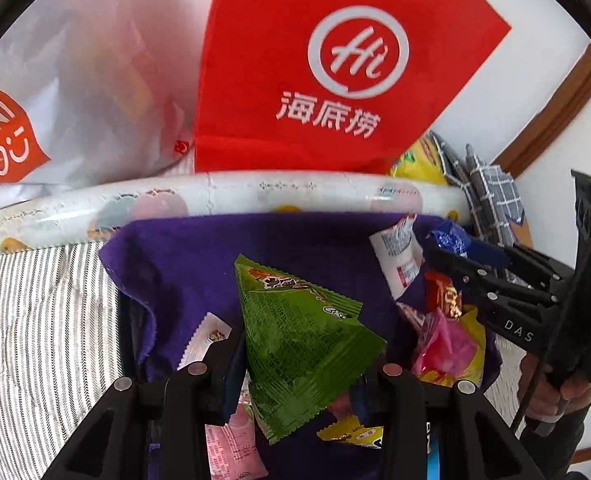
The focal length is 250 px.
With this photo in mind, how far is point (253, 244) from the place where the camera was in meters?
0.197

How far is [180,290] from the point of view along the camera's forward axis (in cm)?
17.0

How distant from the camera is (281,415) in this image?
0.248ft

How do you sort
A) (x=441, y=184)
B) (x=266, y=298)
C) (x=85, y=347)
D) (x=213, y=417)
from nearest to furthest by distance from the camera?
(x=213, y=417) → (x=266, y=298) → (x=85, y=347) → (x=441, y=184)

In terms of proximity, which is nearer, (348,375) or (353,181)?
(348,375)

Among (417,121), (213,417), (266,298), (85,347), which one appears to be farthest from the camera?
(417,121)

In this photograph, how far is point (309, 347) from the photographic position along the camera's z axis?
7.0cm

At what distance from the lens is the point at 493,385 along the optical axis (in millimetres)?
216

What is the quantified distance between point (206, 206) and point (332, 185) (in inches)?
4.27

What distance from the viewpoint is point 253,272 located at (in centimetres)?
10.9

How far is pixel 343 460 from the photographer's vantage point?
0.441 ft

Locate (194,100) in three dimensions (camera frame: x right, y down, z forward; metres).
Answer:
(-0.117, -0.165, 0.248)

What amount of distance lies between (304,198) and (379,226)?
8.3 centimetres

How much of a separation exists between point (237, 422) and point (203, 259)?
0.118 meters

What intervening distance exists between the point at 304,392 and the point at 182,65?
30.7cm

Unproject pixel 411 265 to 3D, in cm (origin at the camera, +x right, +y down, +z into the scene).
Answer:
(11.4, 2.4, 23.1)

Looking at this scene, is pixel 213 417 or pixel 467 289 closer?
pixel 213 417

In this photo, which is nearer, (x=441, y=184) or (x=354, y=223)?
(x=354, y=223)

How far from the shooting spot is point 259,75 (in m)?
0.160

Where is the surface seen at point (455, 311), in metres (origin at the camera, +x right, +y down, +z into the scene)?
(0.169, 0.073, 0.222)

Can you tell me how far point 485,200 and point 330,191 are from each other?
26.1cm

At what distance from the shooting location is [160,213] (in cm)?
15.9

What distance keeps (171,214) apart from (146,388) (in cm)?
12.6
